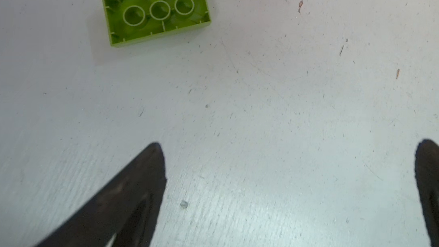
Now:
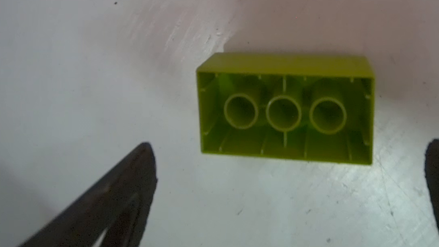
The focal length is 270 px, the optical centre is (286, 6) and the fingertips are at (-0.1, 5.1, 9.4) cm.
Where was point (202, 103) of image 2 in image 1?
[108, 16]
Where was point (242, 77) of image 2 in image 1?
out of view
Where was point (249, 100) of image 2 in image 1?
[138, 8]
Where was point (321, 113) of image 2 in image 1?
[180, 5]
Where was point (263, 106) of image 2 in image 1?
[147, 9]
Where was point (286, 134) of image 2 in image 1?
[163, 22]
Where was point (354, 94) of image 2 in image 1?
out of view
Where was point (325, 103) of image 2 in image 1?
out of view
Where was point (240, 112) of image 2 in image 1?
[133, 17]
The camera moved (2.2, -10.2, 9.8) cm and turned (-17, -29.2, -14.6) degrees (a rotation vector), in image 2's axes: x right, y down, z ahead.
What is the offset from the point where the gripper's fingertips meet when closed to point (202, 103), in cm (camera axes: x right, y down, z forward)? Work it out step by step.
Same point in image 1: (108, 16)
Lens distortion: small
Corrected for the turn = (108, 16) rotated by (17, 29.2, 14.6) degrees = (274, -86)
Shift in y = -86 − 103 = -189 px
Pixels from centre = -86 − 6 = -92 px
Depth = (focal length × move down − pixels from centre × move ahead) / shift = (270 × (-10.2) − (-92) × 9.8) / (-189) = (-2754 − (-901.6)) / (-189) = -1852.4 / (-189) = 9.8 cm
Right of the camera ≈ -3.0 cm
Down from the camera ≈ 3.3 cm
Offset = (right, down, depth) − fingertips = (-3.0, 3.3, 9.8) − (-0.1, 5.1, 9.4) = (-2.9, -1.8, 0.4) cm
Between the fingers? maybe
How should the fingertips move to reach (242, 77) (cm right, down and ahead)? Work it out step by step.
Same point in image 1: out of view, so can't triangulate
Depth ≈ 10.3 cm
Right of the camera = (x − centre x) × depth / focal length = (242 − 286) × 10.3 / 270 = -1.7 cm
Down from the camera = (y − centre y) × depth / focal length = (77 − 6) × 10.3 / 270 = 2.7 cm
Offset = (right, down, depth) − fingertips = (-1.7, 2.7, 10.3) − (-0.1, 5.1, 9.4) = (-1.6, -2.4, 0.9) cm
Between the fingers? no
